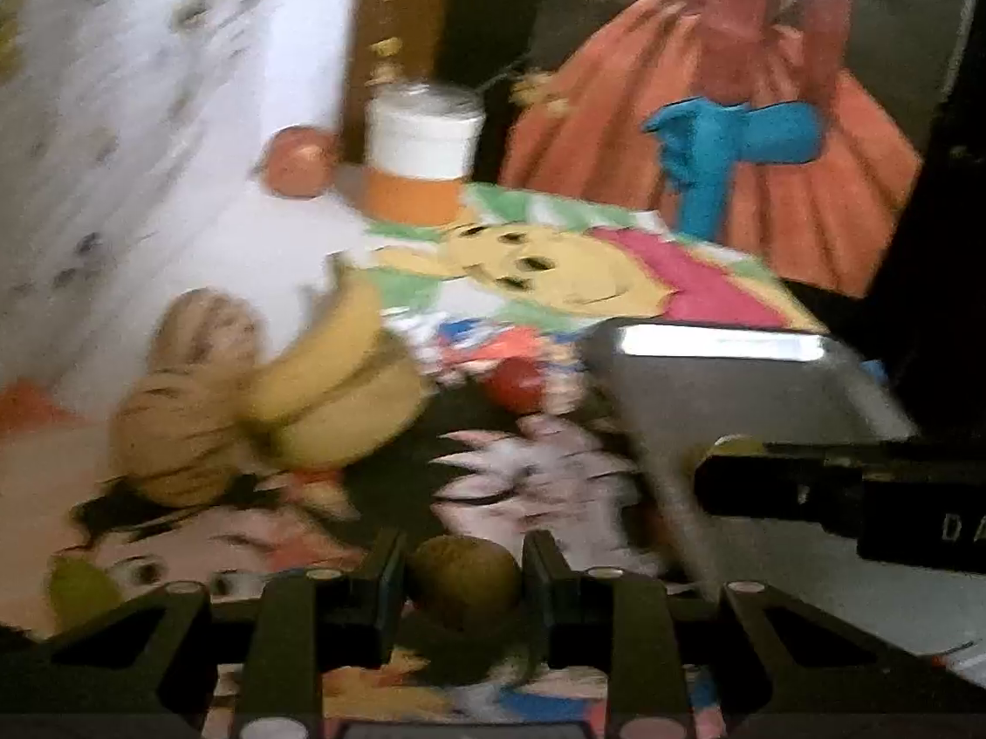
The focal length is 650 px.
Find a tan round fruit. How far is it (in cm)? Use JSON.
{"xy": [174, 433], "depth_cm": 20.3}
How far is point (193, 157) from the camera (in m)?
0.40
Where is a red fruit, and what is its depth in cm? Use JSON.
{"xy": [517, 381], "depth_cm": 31.2}
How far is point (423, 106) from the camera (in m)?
0.45
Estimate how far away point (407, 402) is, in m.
0.28
